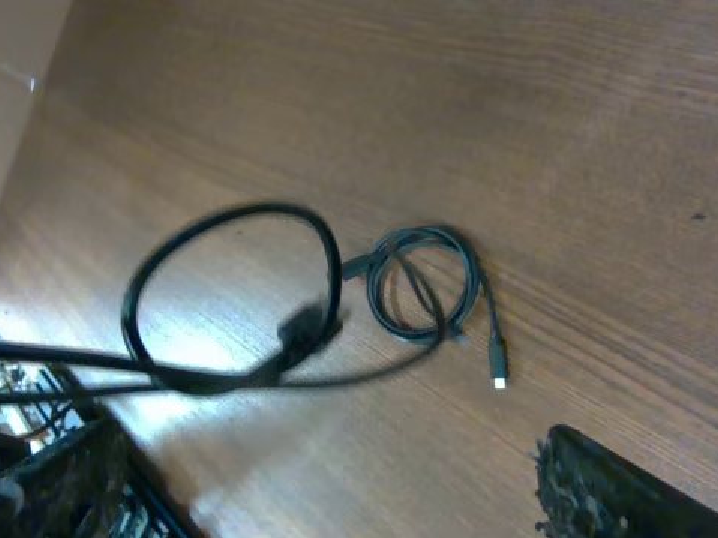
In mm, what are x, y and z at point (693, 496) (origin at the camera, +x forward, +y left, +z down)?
(275, -185, 127)

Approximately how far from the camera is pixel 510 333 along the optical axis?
340 millimetres

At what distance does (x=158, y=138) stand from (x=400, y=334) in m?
0.42

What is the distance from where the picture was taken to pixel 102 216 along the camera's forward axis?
2.082ft

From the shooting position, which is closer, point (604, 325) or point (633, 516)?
point (633, 516)

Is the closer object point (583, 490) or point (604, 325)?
point (583, 490)

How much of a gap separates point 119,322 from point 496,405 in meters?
0.46

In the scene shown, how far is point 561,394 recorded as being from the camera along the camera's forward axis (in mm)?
317

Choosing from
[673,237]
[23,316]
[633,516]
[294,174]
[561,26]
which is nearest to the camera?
[633,516]

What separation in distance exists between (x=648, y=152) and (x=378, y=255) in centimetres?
19.6

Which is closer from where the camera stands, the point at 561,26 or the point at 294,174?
the point at 561,26

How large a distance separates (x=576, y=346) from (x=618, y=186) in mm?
107

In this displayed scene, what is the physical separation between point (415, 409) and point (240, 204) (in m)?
0.27

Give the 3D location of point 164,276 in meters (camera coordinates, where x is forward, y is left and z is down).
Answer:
(0.547, 0.223, 0.009)

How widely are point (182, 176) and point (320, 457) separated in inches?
13.87

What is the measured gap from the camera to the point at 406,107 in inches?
16.17

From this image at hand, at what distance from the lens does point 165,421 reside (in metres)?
0.51

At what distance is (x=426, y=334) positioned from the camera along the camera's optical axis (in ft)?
1.20

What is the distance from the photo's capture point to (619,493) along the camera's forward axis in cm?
7.2

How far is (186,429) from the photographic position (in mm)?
491

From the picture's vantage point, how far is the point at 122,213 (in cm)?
61.0

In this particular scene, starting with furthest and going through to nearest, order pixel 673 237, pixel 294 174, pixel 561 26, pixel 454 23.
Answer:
pixel 294 174 > pixel 454 23 > pixel 561 26 > pixel 673 237

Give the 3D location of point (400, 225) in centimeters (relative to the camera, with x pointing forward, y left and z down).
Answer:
(39.7, -3.3, -3.5)
